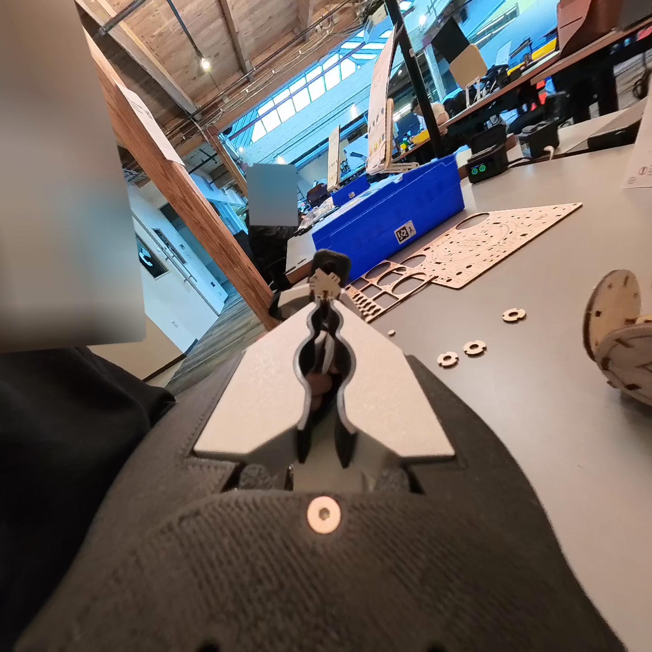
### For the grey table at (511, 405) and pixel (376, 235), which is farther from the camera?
Pixel (376, 235)

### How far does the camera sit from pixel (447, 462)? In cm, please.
6.3 centimetres

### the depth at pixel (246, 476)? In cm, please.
5.9 centimetres

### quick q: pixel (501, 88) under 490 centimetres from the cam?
Yes

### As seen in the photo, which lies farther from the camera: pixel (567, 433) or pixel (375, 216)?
Pixel (375, 216)

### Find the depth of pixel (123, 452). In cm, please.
24.8 centimetres

